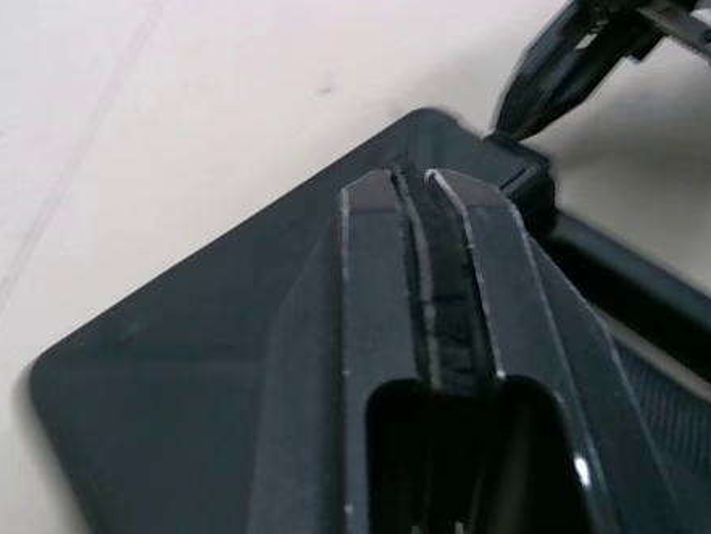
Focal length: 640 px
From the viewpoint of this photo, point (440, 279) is 65 millimeters away.
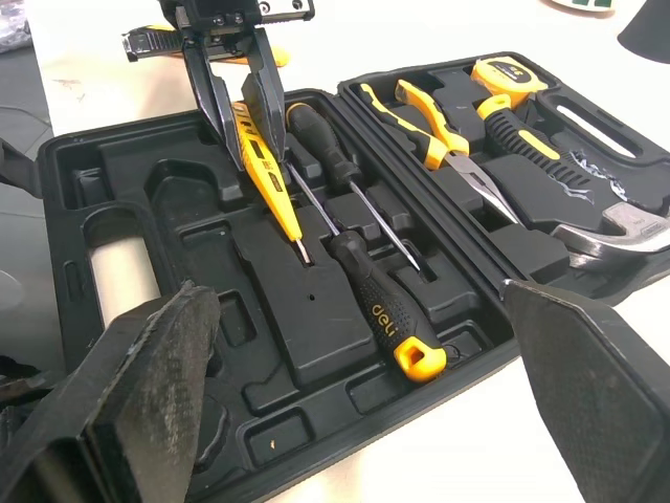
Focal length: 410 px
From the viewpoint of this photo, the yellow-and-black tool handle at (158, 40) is 238 millimeters away.
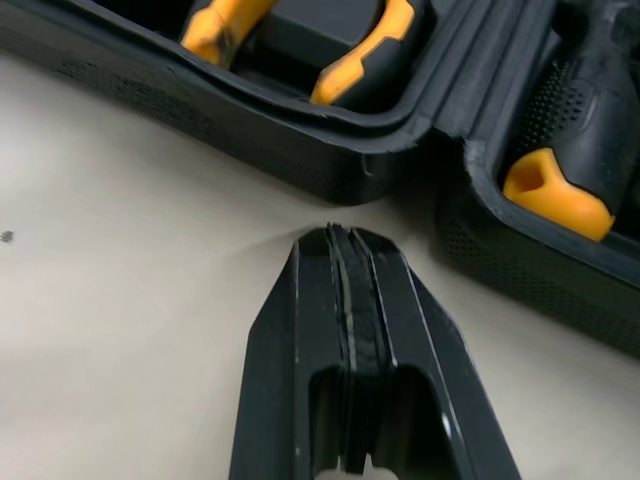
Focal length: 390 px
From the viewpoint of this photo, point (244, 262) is 98 millimeters away.
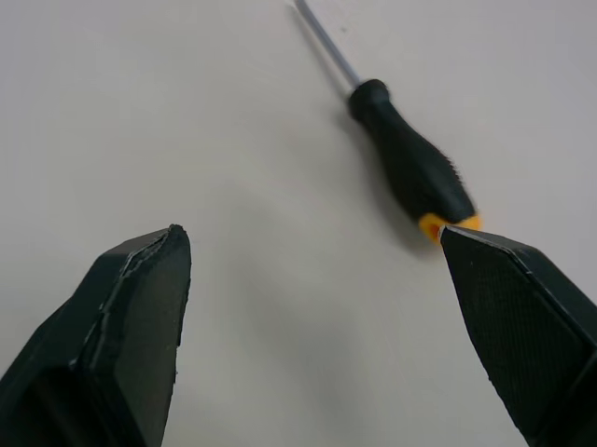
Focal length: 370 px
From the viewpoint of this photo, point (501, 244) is 74 millimeters away.
